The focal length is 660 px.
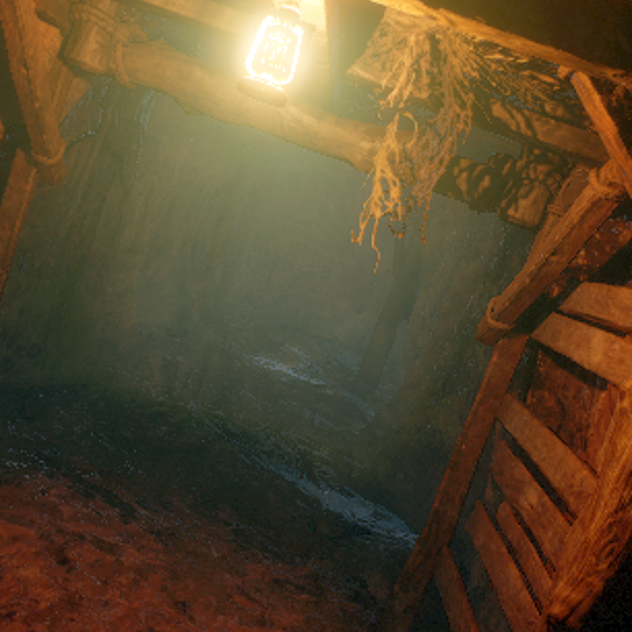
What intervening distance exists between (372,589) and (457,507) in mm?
1603

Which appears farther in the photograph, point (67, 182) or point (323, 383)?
point (323, 383)

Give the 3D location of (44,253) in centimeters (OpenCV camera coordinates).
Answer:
(-324, -75, 771)

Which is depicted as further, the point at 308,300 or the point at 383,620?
the point at 308,300

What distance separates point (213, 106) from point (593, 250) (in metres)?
3.15

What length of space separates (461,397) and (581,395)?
336cm

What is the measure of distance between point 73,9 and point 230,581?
474 centimetres

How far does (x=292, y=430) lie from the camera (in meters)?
10.3

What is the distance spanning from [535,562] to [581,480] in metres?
0.58

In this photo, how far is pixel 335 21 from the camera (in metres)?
3.58

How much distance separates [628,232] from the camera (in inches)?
184

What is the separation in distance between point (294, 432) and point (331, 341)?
9366 mm

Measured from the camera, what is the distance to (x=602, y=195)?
12.6 ft

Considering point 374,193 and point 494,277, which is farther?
point 494,277

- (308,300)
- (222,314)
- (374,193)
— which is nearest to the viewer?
(374,193)

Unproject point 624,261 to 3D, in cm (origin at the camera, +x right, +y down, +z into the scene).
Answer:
(212, -38, 466)

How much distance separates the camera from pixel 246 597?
211 inches

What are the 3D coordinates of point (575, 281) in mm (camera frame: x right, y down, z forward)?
(1793, -236, 4690)

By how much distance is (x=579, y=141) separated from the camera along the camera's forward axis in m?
4.64

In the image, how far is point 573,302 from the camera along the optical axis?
15.0ft

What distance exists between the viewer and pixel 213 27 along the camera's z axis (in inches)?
184

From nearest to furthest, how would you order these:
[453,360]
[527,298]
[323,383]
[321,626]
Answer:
1. [527,298]
2. [321,626]
3. [453,360]
4. [323,383]

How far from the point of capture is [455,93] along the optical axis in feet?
15.2
